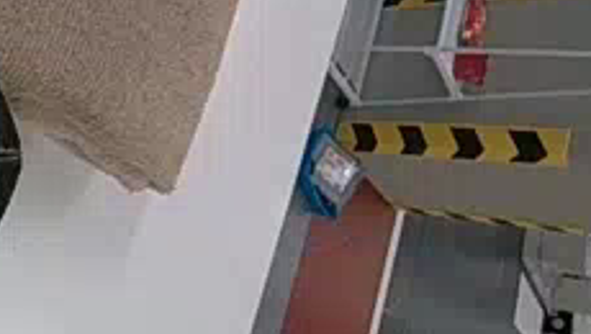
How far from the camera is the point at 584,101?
188.4cm

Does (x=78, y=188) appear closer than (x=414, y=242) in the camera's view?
Yes

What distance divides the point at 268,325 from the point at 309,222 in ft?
1.418

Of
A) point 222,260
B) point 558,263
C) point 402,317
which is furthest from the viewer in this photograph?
point 558,263

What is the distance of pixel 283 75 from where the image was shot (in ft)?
1.355

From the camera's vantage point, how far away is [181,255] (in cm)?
33.0

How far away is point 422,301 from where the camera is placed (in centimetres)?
347.2

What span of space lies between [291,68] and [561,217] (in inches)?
87.57

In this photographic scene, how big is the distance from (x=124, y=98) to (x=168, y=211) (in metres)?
0.111

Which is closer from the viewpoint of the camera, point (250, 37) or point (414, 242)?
point (250, 37)

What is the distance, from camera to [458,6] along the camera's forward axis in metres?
1.899

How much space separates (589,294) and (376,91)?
6355 mm

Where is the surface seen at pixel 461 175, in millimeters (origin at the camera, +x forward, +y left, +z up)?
(2265, -622, -33)

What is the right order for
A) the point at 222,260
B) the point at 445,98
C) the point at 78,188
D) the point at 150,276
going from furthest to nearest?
1. the point at 445,98
2. the point at 222,260
3. the point at 150,276
4. the point at 78,188

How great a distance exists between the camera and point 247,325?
15.67 inches

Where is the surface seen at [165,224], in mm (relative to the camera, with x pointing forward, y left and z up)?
(315, 75, -33)

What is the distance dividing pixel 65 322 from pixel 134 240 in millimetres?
57

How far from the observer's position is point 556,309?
763.7 centimetres

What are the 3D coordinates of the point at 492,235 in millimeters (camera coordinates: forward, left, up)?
(4828, -1560, -547)

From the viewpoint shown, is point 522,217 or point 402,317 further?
point 402,317

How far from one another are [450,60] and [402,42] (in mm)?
468

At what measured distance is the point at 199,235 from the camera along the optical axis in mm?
343

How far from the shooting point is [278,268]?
2063 mm
